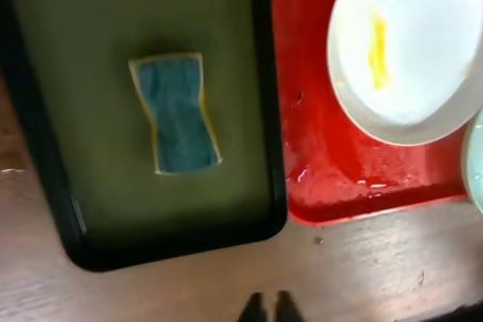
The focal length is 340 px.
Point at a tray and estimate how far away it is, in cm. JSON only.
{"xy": [137, 218], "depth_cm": 31.4}
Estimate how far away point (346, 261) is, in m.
0.394
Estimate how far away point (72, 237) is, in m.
0.285
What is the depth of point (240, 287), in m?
0.372
